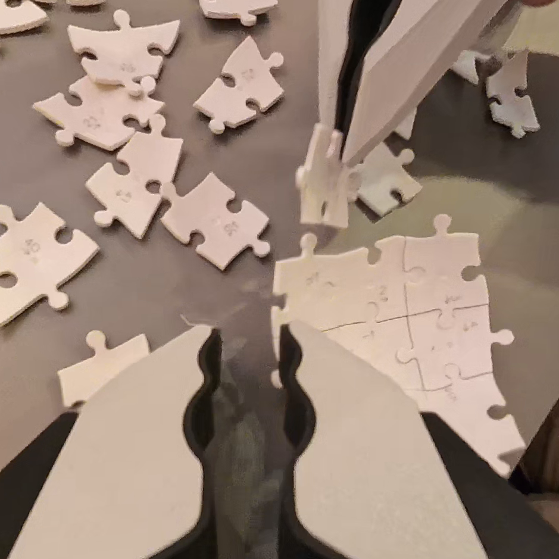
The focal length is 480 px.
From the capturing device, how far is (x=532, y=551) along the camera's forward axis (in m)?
0.064

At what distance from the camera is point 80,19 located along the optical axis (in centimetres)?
18.9

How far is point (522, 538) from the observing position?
6.6 centimetres

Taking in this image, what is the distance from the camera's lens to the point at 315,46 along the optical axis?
219mm

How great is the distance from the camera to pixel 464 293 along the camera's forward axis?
169 mm
